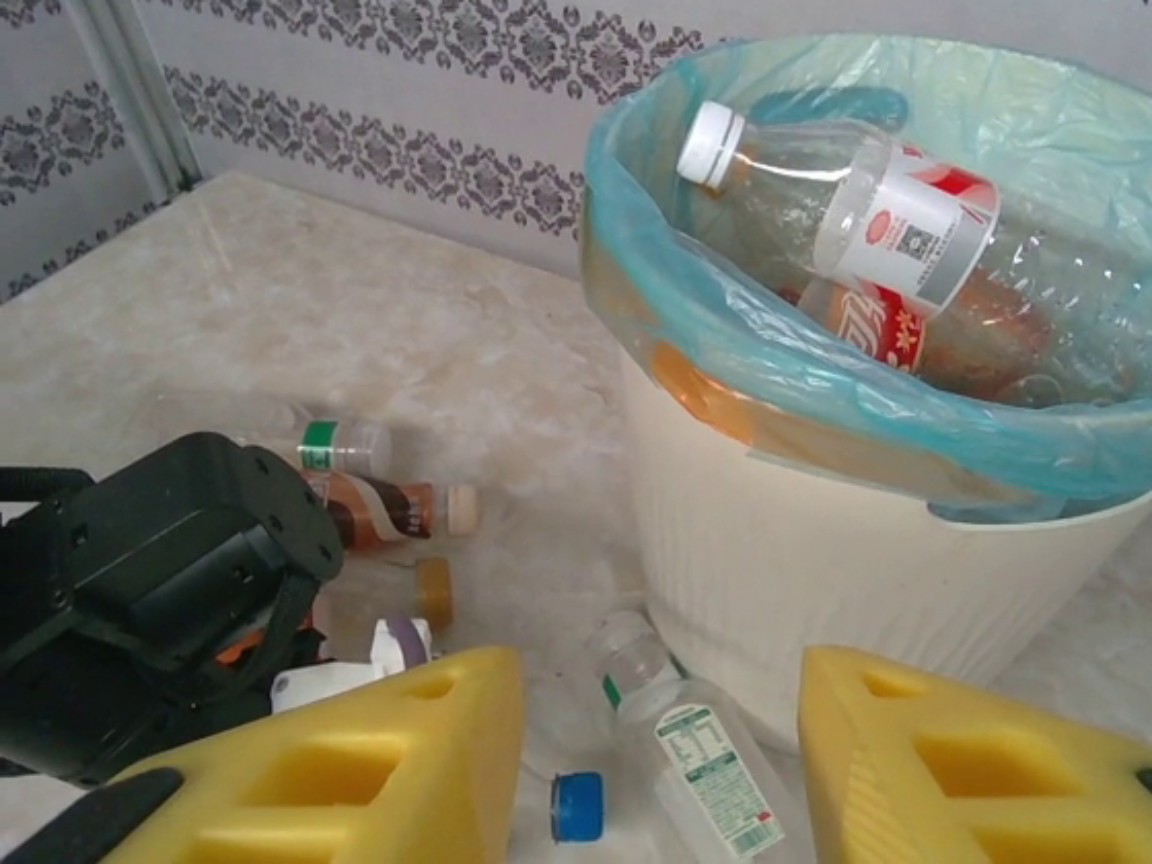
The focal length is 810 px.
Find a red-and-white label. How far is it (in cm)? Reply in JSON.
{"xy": [926, 225], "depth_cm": 31.0}
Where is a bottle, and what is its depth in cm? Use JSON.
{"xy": [688, 745], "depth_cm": 38.7}
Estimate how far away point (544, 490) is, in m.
0.566
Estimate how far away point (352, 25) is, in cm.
66.6
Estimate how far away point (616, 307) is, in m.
0.270
